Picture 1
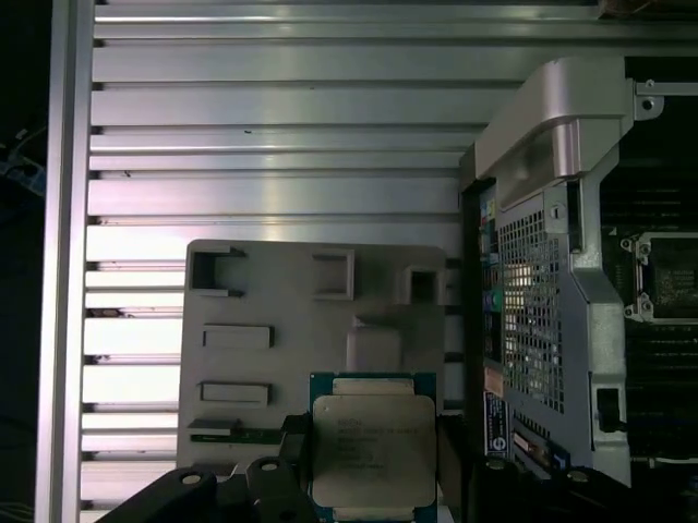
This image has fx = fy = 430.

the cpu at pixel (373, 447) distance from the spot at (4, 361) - 141.0 cm
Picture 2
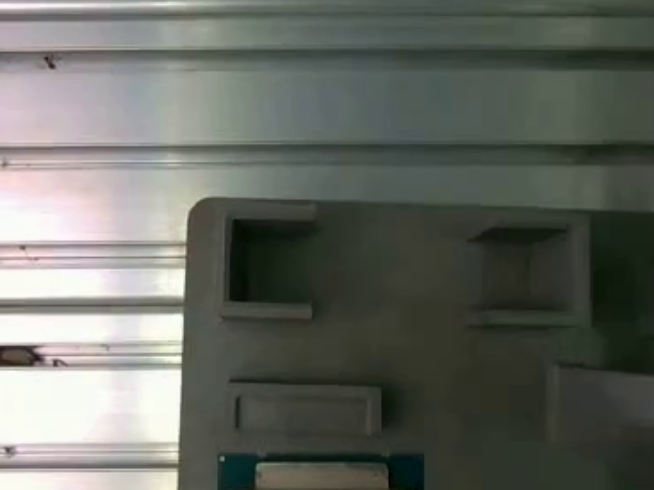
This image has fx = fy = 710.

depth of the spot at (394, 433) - 26.9 cm
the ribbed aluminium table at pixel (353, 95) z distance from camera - 29.0 cm
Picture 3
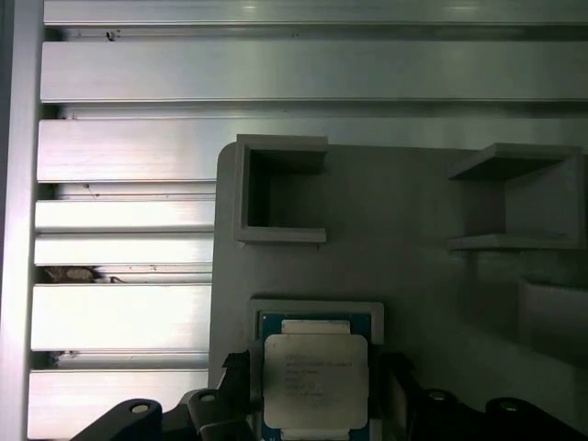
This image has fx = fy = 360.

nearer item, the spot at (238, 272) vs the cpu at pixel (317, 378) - The cpu at pixel (317, 378)
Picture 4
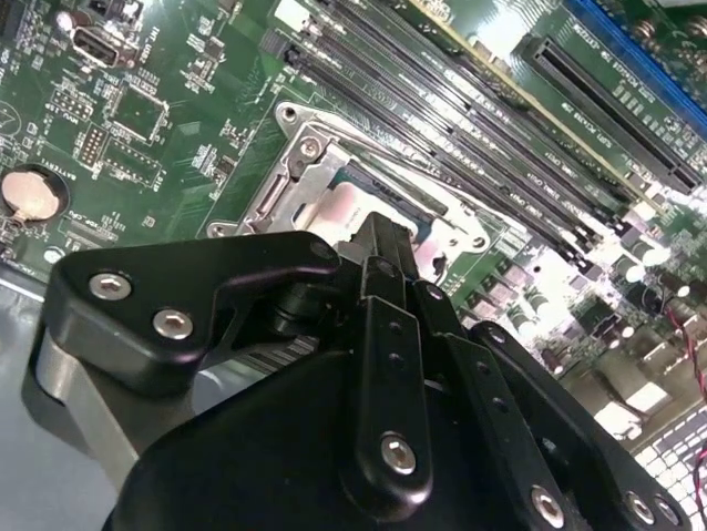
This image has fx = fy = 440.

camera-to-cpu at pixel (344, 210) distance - 17.2 cm
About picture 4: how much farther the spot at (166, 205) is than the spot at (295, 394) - 10.2 cm
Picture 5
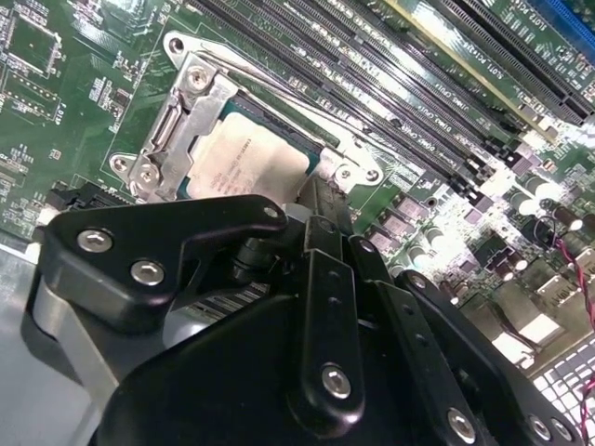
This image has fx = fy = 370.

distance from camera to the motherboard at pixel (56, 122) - 15.1 cm
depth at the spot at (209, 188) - 15.8 cm
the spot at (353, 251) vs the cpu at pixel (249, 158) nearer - The spot at (353, 251)
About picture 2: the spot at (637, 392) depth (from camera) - 21.4 cm
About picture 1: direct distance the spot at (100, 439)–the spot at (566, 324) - 36.7 cm
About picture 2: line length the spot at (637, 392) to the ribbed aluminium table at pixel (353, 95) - 15.3 cm
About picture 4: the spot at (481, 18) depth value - 14.9 cm
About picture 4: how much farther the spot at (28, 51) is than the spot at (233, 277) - 6.0 cm
